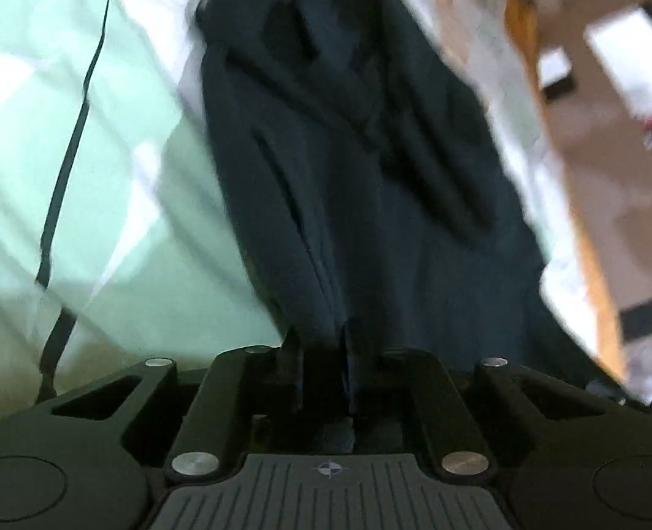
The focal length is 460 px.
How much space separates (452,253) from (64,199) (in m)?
0.27

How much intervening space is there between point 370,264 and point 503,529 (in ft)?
0.59

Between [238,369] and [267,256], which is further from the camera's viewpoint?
[267,256]

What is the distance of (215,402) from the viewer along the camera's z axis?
80 millimetres

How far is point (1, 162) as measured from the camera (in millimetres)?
114

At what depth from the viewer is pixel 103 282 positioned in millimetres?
131

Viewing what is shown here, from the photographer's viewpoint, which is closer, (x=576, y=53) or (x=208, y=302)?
(x=208, y=302)

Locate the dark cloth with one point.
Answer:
[352,159]

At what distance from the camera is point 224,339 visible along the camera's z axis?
15.7 cm

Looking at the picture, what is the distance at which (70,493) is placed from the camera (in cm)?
5.2

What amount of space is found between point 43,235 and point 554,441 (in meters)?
0.14

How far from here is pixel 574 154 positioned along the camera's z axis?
102.6 cm

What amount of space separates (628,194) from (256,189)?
1028mm

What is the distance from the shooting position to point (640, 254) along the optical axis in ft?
2.70

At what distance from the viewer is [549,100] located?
3.723 feet

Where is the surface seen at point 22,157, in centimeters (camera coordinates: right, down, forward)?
(-9.7, -3.2, 12.0)

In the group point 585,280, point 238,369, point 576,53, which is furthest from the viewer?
point 576,53

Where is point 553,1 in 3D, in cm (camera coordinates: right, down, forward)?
(72.6, -81.9, 113.8)
